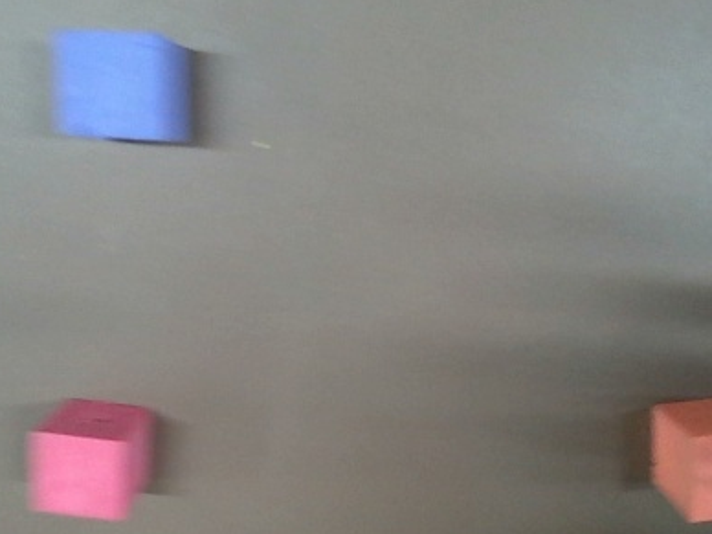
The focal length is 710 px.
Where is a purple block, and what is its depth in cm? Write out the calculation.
Position in the image: (122, 85)
Edges: (123, 32), (123, 140)
Size in pixels = 140 - 32 = 108 px
Physical size ≈ 6.0 cm
Depth = focal length × physical size / size in pixels = 710 × 6.0 / 108 = 39.4 cm
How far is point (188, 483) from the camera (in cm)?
53.5
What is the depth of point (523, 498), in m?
0.534
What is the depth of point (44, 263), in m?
0.493
